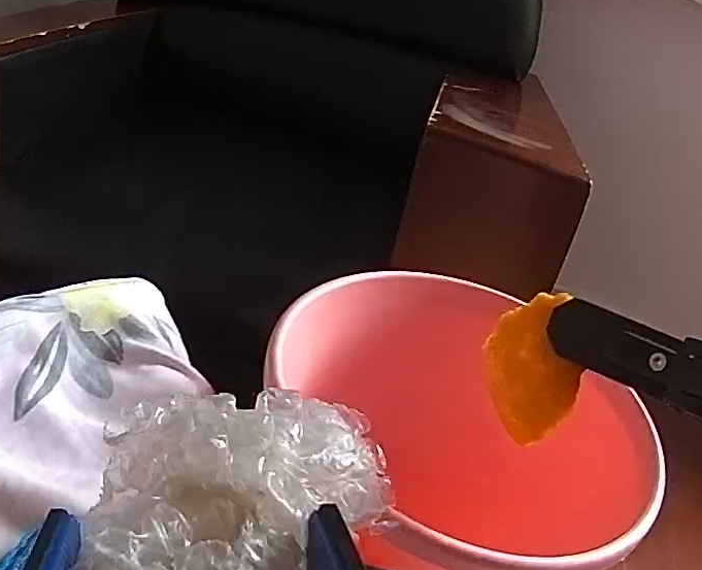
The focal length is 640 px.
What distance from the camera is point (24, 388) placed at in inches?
11.33

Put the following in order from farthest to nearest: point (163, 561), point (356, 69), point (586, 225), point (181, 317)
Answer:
1. point (586, 225)
2. point (356, 69)
3. point (181, 317)
4. point (163, 561)

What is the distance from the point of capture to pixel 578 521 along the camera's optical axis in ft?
1.13

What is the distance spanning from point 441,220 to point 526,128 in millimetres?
189

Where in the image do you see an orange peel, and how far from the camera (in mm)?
(532,382), 206 mm

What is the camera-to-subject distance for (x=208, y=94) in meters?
1.10

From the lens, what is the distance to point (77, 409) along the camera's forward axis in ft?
0.95

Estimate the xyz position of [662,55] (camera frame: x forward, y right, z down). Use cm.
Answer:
(114.6, 66.6, -47.9)

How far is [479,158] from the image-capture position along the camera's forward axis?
0.62 metres

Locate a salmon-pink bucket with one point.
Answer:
(491, 552)

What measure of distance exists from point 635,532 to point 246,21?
1.08 m

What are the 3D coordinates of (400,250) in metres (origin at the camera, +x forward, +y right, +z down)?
(0.687, 0.054, -0.037)

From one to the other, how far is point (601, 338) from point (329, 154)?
931mm

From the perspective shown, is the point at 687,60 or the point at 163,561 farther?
the point at 687,60

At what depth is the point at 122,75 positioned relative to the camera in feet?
3.35

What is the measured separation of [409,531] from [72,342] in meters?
0.20

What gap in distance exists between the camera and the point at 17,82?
751 millimetres

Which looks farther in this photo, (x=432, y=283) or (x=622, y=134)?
(x=622, y=134)

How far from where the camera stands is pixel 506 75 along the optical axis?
107.4 cm
